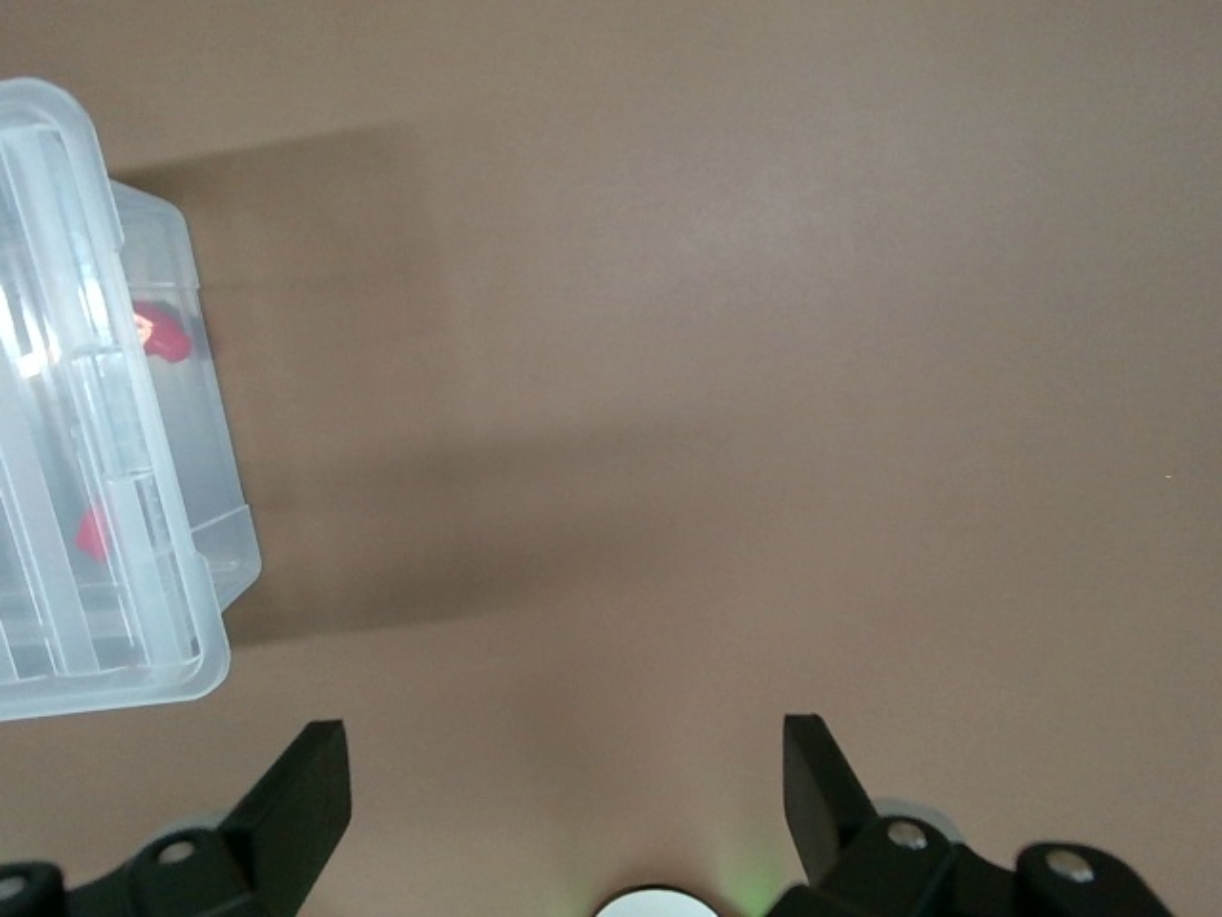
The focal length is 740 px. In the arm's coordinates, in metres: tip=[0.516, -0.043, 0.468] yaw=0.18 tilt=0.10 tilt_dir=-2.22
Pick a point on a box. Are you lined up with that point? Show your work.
Box: at (128, 549)
Where the gripper would land: (639, 432)
Error right in the image ≈ -0.332 m
Error up in the image ≈ -0.055 m
Image right, in the arm's axes = (cos(yaw), sin(yaw)) = (cos(0.18), sin(0.18)) = (0.984, 0.179)
Image up, in the arm's axes = (-sin(yaw), cos(yaw)) = (-0.179, 0.984)
Move = error right × image right + error up × image up = -0.332 × (0.984, 0.179) + (-0.055) × (-0.179, 0.984) = (-0.317, -0.114) m
Target = tip + move = (0.516, -0.043) + (-0.317, -0.114) = (0.199, -0.157) m
Distance to move = √((-0.317)² + (-0.114)²) = 0.337 m
Lined up (within 0.02 m)? 0.337 ≥ 0.02, so no
